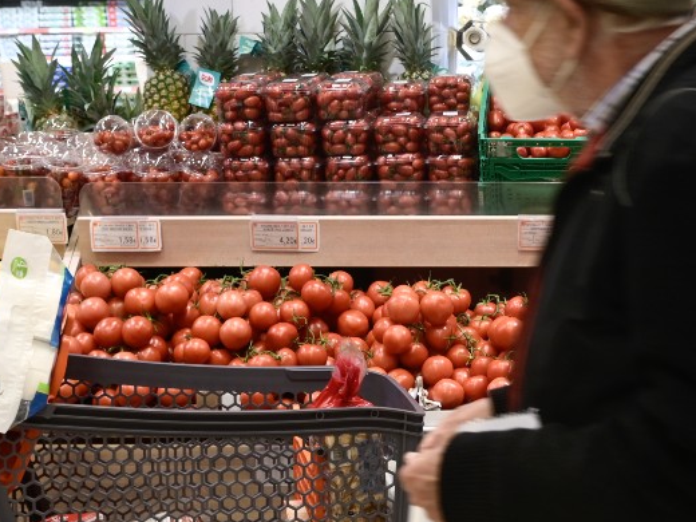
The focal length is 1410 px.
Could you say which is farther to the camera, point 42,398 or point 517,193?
point 517,193

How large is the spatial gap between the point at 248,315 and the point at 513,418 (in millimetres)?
1979

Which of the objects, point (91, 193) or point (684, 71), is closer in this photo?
point (684, 71)

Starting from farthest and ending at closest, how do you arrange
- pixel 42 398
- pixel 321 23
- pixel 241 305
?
pixel 321 23 → pixel 241 305 → pixel 42 398

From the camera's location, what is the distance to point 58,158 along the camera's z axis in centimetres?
415

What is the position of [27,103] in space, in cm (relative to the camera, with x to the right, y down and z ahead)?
(-102, -51, 466)

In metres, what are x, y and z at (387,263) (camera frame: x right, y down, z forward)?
(0.10, 0.00, 3.44)

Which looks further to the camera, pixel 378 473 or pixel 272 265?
pixel 272 265

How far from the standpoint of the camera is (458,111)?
13.5ft

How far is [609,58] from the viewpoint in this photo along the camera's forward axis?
53.9 inches

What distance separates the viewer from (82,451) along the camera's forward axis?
2.38 metres

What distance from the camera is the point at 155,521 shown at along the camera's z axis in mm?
2408

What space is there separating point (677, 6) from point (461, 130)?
2.69 m

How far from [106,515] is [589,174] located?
133cm

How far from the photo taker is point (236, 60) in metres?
4.74

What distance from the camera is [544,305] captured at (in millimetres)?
1360

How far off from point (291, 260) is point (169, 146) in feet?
2.82

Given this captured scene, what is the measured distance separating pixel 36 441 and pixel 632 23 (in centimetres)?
140

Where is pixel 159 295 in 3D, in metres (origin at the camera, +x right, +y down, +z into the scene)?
(-0.43, 0.08, 3.36)

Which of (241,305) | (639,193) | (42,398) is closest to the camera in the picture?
(639,193)

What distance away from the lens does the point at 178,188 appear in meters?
3.59

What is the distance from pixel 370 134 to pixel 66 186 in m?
0.86

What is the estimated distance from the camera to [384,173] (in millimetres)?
4089
